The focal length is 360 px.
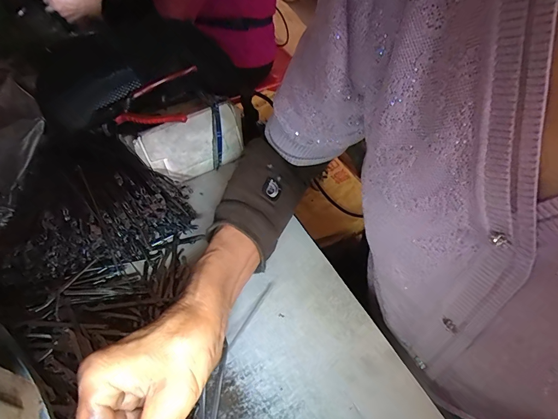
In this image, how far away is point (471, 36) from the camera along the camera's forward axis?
0.17 meters

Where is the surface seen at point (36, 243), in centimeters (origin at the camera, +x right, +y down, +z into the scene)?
(-24.1, 3.3, 34.5)

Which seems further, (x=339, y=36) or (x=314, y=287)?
(x=314, y=287)

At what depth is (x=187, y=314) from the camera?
8.95 inches

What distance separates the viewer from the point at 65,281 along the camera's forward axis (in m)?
0.34

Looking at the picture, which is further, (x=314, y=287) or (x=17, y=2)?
(x=17, y=2)

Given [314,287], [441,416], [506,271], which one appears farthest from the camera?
[314,287]

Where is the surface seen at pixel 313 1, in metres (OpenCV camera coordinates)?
(0.227, -1.413, 2.500)

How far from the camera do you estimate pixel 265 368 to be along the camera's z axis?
0.30 m

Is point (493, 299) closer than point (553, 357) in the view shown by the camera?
No

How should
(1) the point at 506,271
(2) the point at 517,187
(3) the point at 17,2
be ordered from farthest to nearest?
1. (3) the point at 17,2
2. (1) the point at 506,271
3. (2) the point at 517,187

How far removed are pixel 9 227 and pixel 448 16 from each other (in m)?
0.45

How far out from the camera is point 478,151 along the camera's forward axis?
0.19 m

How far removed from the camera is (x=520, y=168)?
176 mm

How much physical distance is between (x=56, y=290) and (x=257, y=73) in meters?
0.82

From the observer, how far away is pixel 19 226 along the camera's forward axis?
0.40 m

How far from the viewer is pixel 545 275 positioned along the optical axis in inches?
7.31

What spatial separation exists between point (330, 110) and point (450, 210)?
11.0 centimetres

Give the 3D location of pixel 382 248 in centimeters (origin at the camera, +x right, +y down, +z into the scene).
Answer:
(7.3, 2.7, 26.5)

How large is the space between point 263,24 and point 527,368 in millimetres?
972

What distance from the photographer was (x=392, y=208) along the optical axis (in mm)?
233

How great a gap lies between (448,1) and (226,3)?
2.517 feet

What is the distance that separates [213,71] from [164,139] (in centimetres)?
51.5
